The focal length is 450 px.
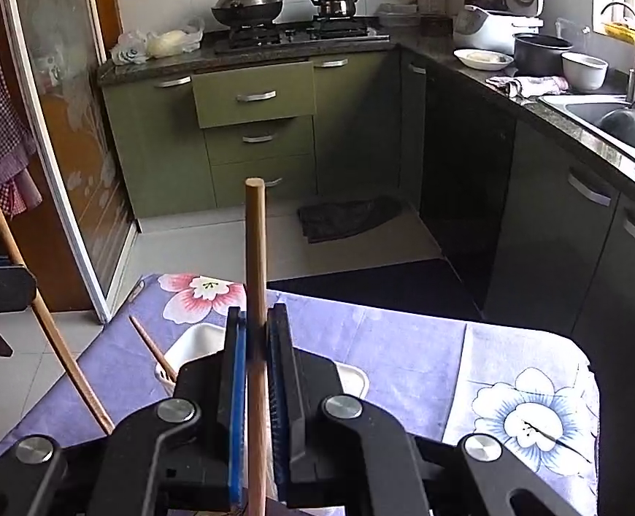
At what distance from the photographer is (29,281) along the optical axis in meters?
0.15

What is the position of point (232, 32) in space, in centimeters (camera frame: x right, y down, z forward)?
(-36.4, -102.1, 183.5)

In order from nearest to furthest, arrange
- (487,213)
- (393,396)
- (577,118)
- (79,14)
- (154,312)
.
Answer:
(393,396)
(154,312)
(577,118)
(487,213)
(79,14)

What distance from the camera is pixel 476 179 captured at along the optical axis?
4.376 ft

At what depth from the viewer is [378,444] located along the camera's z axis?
2.97 inches

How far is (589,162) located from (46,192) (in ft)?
4.94

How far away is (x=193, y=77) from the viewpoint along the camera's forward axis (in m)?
1.56

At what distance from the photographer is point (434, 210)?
1.75 meters

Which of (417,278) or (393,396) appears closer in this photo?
(393,396)

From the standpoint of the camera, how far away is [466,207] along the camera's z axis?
56.94 inches

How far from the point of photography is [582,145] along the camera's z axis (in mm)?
789

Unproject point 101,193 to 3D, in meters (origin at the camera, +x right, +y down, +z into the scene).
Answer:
(-0.868, -0.252, 1.660)

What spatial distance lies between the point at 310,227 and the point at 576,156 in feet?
4.39

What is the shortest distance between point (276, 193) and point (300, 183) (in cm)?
11.9

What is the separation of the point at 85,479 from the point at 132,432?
0.044ft

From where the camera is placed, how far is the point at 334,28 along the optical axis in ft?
5.97

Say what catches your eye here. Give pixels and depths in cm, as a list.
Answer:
- lighter wooden chopstick [254, 317]: 12.4 cm

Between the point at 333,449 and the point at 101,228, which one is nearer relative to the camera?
the point at 333,449
